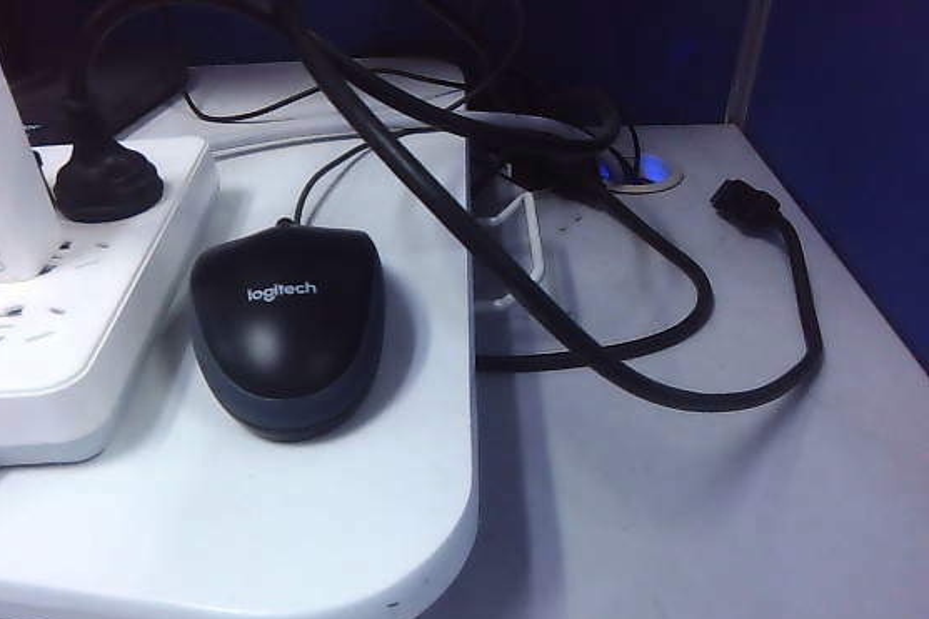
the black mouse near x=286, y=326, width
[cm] 6 cm.
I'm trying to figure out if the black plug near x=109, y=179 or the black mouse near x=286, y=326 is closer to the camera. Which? The black mouse.
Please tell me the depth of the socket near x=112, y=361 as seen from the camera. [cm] 22 cm.
